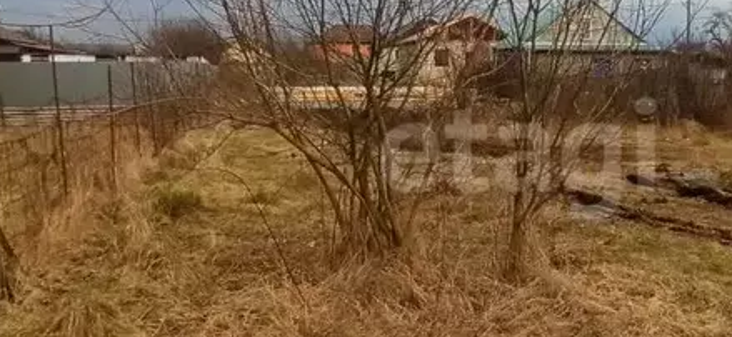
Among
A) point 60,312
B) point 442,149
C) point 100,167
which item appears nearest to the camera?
point 60,312

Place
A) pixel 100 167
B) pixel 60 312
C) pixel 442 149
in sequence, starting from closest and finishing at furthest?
pixel 60 312 < pixel 442 149 < pixel 100 167

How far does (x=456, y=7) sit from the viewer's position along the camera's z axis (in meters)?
5.30

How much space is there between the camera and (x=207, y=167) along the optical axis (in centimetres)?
1140

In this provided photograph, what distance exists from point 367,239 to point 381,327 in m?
1.05

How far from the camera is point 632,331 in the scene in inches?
179

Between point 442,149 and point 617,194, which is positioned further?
point 617,194

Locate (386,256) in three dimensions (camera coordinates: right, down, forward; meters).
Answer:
(0.15, 0.55, 5.45)

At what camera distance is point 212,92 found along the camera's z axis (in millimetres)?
5899

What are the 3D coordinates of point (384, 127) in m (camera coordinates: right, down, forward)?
(0.13, -0.26, 5.44)

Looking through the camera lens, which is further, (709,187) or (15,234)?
(709,187)

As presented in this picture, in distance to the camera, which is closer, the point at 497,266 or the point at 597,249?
the point at 497,266

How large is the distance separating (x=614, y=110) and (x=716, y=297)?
1.46 meters

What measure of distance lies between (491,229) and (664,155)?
26.0 feet

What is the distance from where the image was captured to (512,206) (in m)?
5.82

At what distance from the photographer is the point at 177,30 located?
6018mm

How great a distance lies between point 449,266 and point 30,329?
91.2 inches

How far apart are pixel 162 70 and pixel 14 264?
10.3ft

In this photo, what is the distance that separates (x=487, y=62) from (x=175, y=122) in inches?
310

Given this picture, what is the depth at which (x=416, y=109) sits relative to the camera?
560 cm

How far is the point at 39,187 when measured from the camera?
23.0 ft

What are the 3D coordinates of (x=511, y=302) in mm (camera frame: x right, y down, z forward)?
(847, 778, 4882)

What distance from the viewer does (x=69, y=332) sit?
4.41 meters
